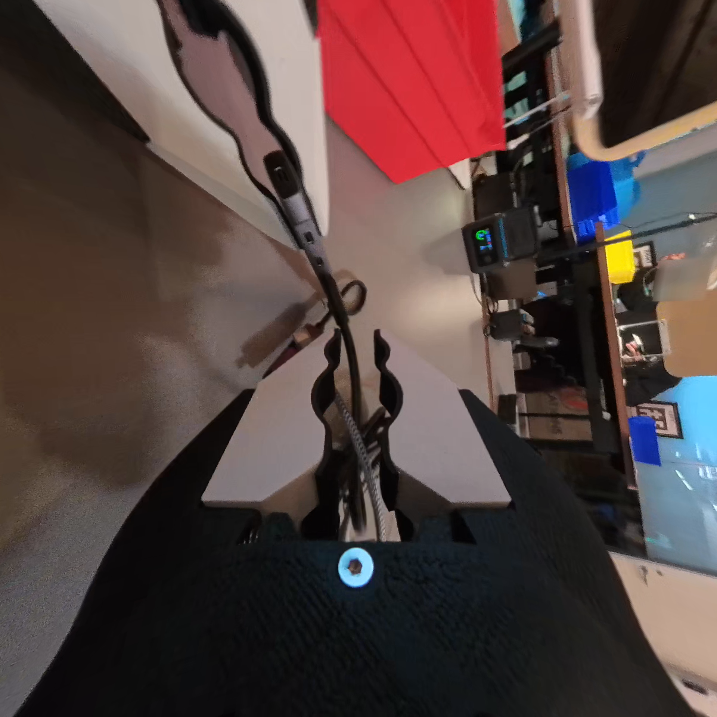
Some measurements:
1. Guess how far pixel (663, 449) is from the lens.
2.84 meters
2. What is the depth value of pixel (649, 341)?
1.34 meters
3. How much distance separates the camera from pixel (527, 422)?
3.64 meters
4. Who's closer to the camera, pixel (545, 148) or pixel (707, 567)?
pixel (545, 148)
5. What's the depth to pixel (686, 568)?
2.70 meters
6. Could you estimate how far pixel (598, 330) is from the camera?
1.45 meters
